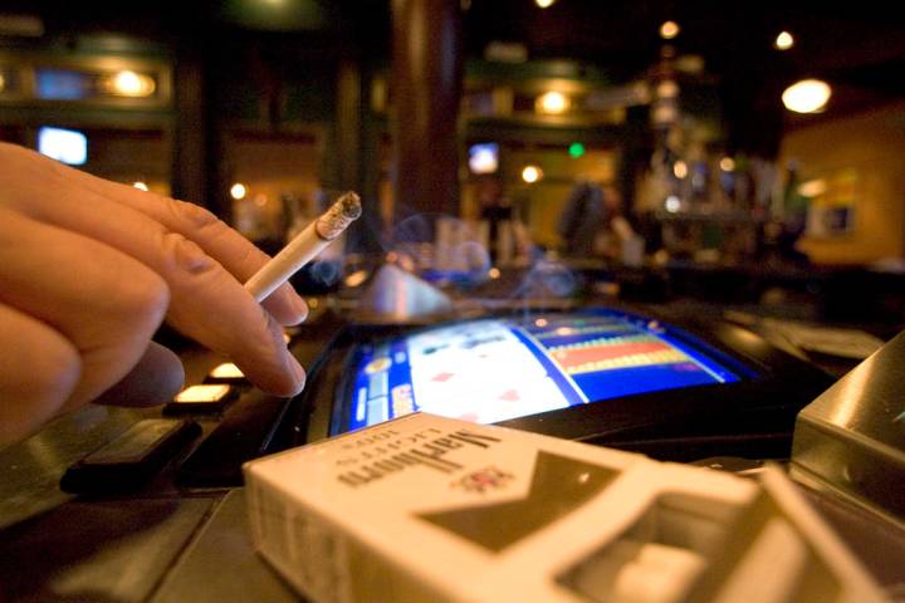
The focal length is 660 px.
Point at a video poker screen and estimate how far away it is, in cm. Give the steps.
Pixel: (523, 366)
Opposite edges: (346, 381), (749, 369)
Size in the image = sqrt((749 - 346)**2 + (381 - 369)**2) = 403 px
True size ~ 32.3 cm
Depth = focal length * true size / size in the image = 660 * 32.3 / 403 = 52.9 cm
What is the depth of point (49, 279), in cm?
26.6
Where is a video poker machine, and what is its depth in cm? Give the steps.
Pixel: (571, 380)
Opposite edges: (314, 372), (820, 391)
Size in the image = sqrt((820 - 314)**2 + (391 - 372)**2) = 506 px
True size ~ 37.1 cm
Depth = focal length * true size / size in the image = 660 * 37.1 / 506 = 48.4 cm
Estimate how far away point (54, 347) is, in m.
0.267
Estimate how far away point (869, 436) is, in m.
0.325
